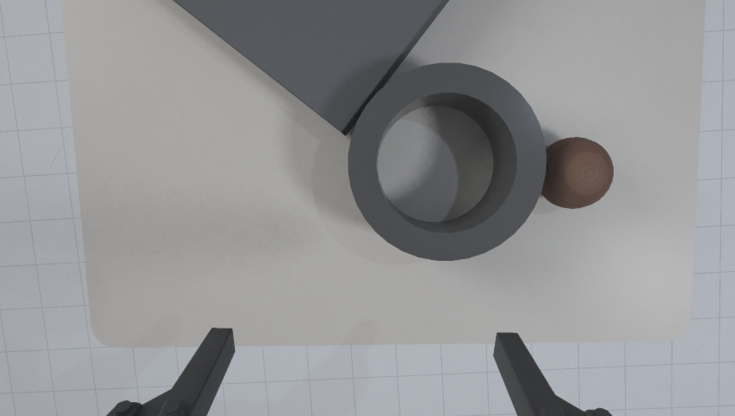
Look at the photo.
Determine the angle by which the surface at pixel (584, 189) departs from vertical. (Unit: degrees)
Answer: 65°.
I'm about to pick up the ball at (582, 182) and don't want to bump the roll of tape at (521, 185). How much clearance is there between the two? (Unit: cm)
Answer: 0.5 centimetres.
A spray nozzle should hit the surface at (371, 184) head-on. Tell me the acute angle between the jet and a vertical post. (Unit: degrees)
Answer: 0°.
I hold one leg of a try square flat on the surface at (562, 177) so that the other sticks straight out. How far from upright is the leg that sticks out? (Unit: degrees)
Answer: 37°.
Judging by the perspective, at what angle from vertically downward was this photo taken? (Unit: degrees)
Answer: 6°.
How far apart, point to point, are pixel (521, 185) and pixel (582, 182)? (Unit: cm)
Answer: 3.6 centimetres.
